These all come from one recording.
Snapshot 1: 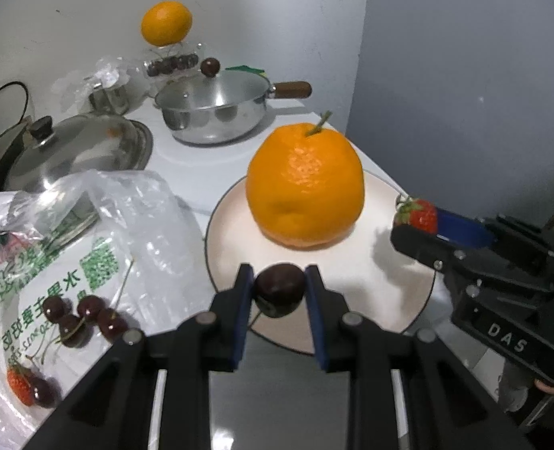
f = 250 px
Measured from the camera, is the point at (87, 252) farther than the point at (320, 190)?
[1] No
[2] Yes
[2]
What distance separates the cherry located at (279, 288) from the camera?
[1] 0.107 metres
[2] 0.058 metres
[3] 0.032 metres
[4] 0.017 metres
[1]
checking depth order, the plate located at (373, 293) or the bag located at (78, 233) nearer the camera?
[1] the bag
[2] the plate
[2]
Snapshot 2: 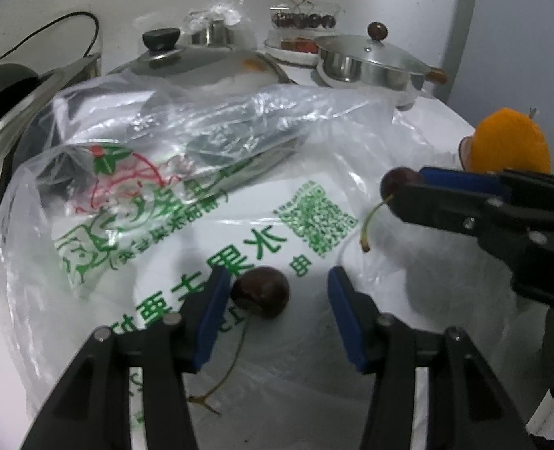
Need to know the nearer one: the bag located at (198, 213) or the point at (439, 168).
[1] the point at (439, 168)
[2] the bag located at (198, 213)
[1]
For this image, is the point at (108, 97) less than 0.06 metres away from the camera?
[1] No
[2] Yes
[1]
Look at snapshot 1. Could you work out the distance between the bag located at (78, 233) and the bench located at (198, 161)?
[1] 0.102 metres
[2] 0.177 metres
[2]
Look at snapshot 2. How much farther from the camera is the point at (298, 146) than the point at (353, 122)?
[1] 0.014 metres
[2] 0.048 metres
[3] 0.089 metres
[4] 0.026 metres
[2]
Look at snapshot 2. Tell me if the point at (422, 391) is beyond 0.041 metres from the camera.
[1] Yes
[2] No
[1]
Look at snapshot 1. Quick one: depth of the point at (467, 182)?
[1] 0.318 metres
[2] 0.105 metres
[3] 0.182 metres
[1]
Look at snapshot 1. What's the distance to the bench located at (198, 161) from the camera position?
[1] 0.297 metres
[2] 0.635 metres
[1]
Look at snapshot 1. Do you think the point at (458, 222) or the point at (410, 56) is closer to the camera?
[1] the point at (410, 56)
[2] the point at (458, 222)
[2]
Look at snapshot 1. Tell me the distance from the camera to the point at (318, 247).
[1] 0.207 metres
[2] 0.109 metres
[1]
